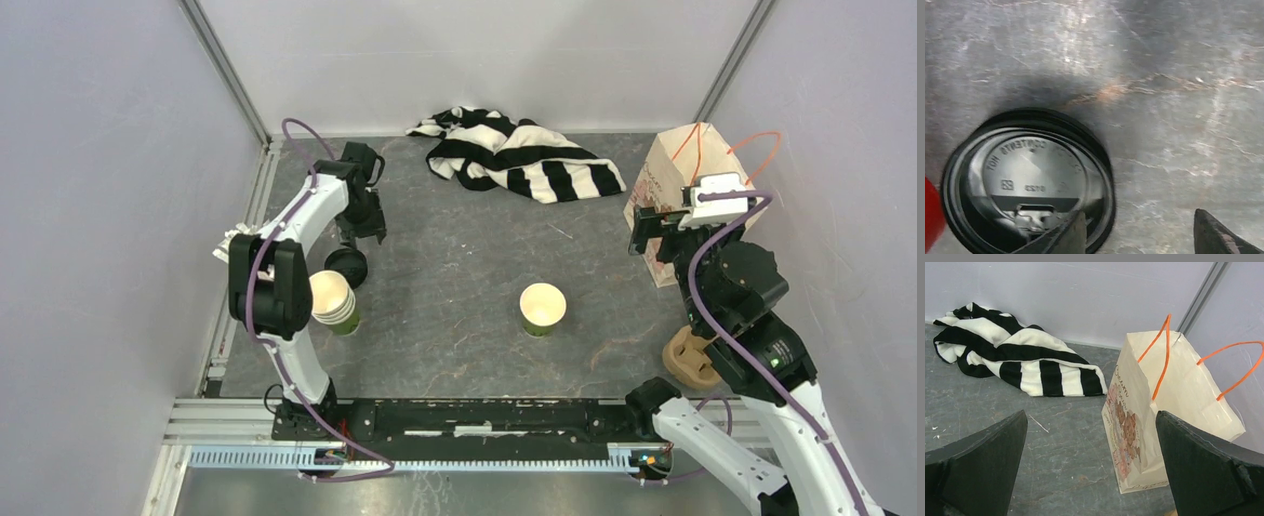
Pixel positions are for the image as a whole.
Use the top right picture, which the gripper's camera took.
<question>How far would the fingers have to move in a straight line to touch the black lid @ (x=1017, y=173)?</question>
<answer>7.8 centimetres.</answer>
